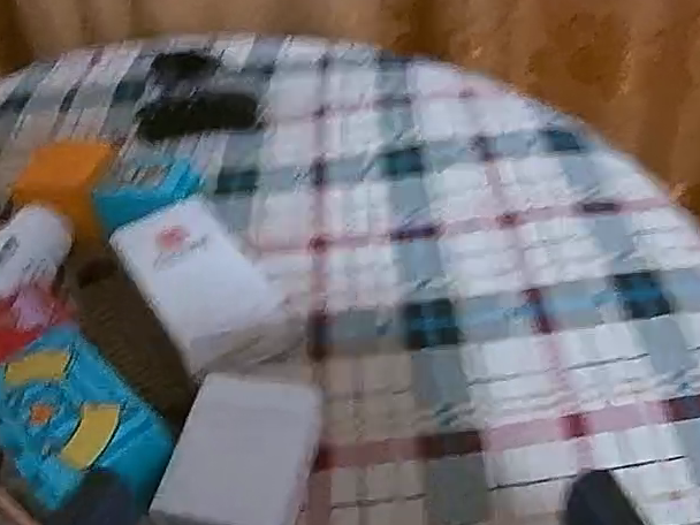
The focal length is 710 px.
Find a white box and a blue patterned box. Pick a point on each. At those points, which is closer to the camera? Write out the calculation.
White box: at (206, 289), depth ≈ 24.7 cm
Blue patterned box: at (59, 413), depth ≈ 20.1 cm
Depths: 20.1 < 24.7
Answer: blue patterned box
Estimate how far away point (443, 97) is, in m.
0.372
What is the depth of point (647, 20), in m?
0.545
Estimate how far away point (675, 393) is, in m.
0.217
